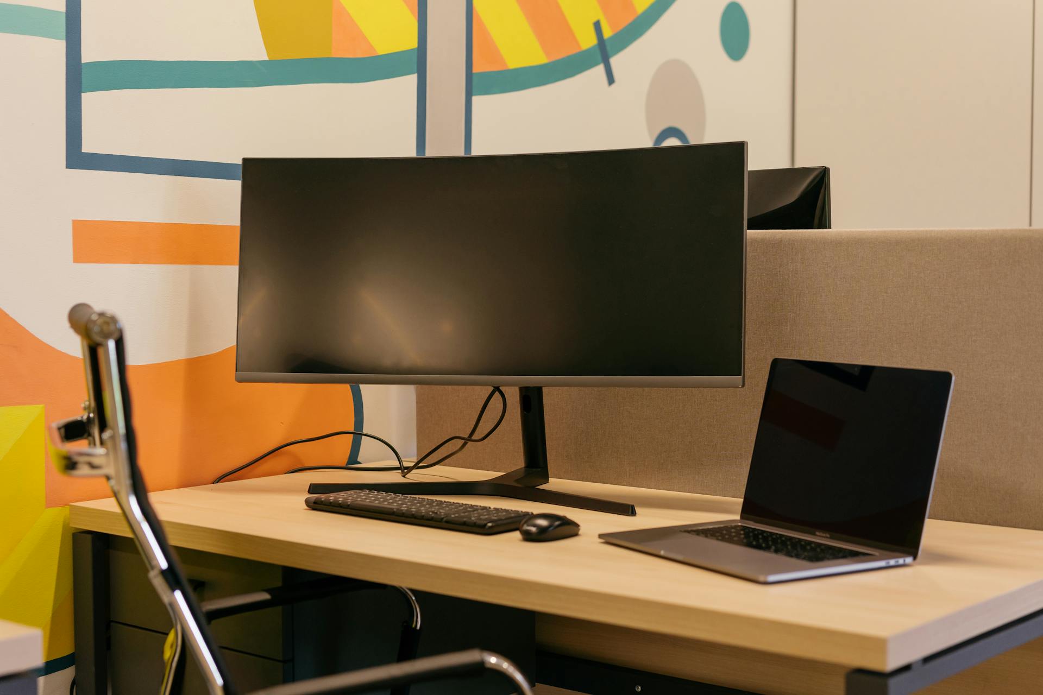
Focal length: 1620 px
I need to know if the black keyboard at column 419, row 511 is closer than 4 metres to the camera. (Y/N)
Y.

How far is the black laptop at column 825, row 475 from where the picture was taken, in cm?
210.1 centimetres or so.

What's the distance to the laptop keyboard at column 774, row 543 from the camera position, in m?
Somewhere near 2.039 metres.

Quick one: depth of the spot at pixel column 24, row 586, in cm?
229.7 centimetres or so.

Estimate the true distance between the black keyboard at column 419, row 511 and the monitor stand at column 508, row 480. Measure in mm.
Around 290 millimetres, point to point.

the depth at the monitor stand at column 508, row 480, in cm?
I'd estimate 245.0 centimetres.

